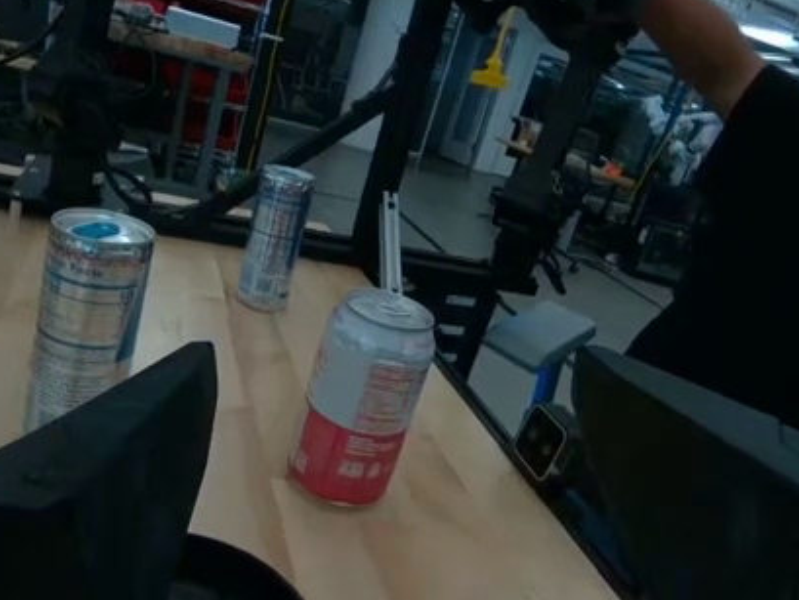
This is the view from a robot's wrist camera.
### Estimate how far the dark-lidded can seen at [98, 260] sits to the left or right of the gripper tips. Give it in mm. A rough figure will do. Say it as you would aloud.
left by one hundred thirty-seven millimetres

### The dark-lidded can seen at [98, 260]: how far in front of the fingers, along the direction the hand points? Give it in mm. A rough figure will do. Say it as you would aloud.
two hundred one millimetres

